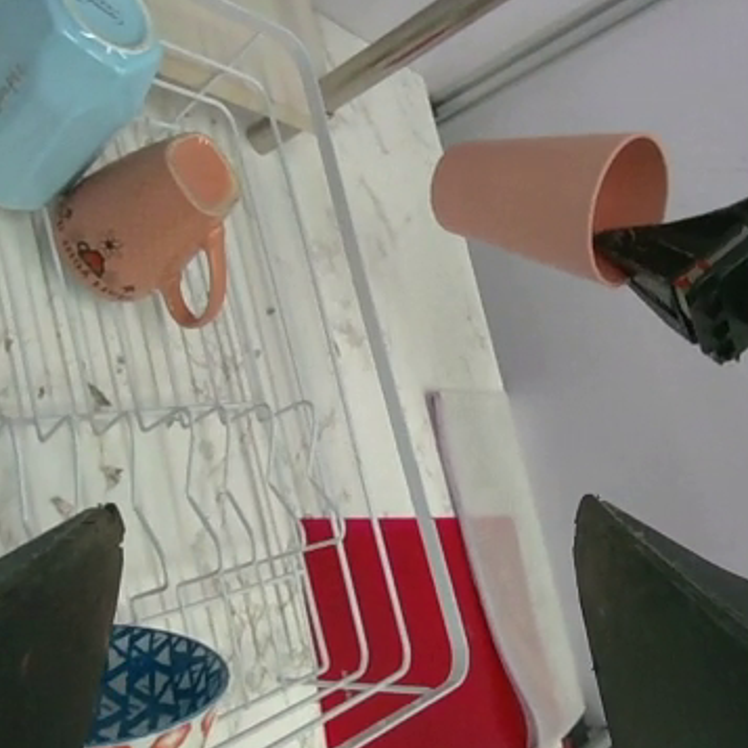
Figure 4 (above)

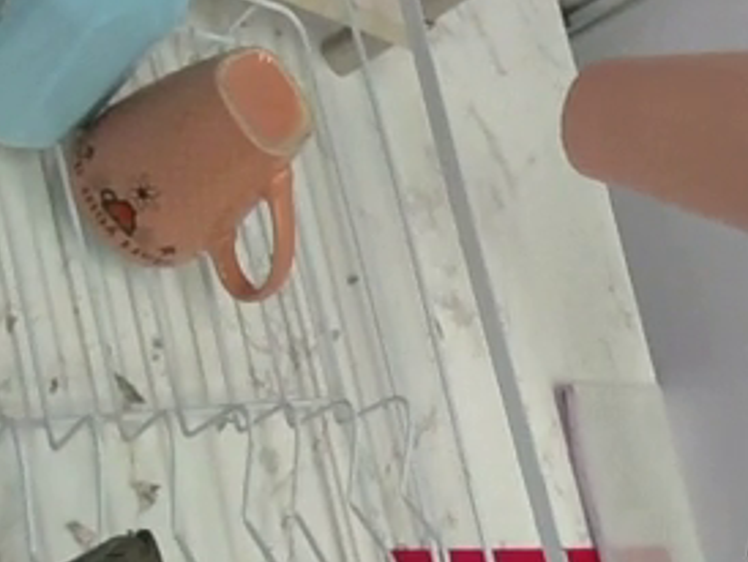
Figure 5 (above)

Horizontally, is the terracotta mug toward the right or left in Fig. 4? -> Left
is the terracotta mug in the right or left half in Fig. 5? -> Left
